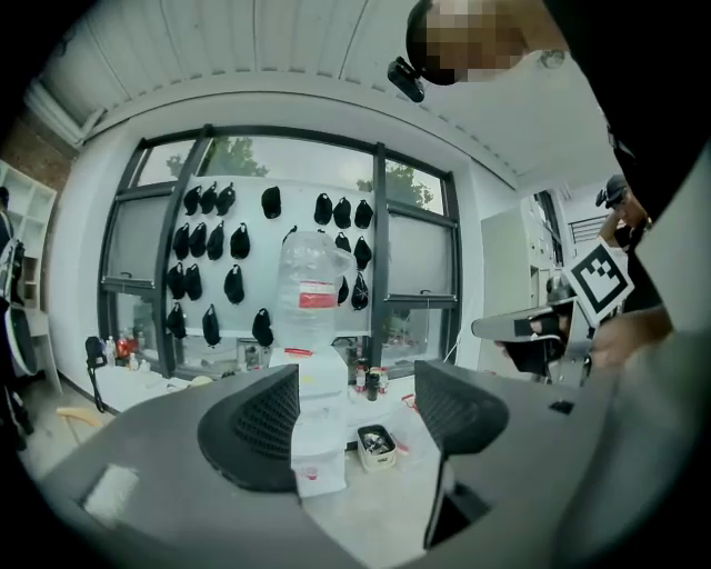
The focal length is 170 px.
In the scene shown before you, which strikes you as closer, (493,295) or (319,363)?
(319,363)

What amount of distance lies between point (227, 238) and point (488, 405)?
146.0 cm

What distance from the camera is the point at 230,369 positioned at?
1.060m

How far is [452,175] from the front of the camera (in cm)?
160.8

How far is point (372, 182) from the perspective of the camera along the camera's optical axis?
1.399 metres

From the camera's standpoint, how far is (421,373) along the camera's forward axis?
85mm

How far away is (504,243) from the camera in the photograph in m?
1.117

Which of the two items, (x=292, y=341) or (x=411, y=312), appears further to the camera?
(x=411, y=312)

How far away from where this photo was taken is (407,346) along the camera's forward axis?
1485 mm

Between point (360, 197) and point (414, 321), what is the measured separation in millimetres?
1220

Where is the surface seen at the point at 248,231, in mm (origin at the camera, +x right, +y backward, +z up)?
(-809, -1079, 382)

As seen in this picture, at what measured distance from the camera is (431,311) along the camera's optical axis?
1.583 m

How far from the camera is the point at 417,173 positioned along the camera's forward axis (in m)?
1.561

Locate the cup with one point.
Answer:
(308, 472)

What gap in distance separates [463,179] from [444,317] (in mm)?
1521

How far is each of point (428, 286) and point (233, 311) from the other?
1611 millimetres

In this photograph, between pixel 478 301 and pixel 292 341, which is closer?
pixel 292 341

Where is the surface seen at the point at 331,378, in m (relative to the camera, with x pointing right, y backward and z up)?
(-0.100, -0.579, -0.358)
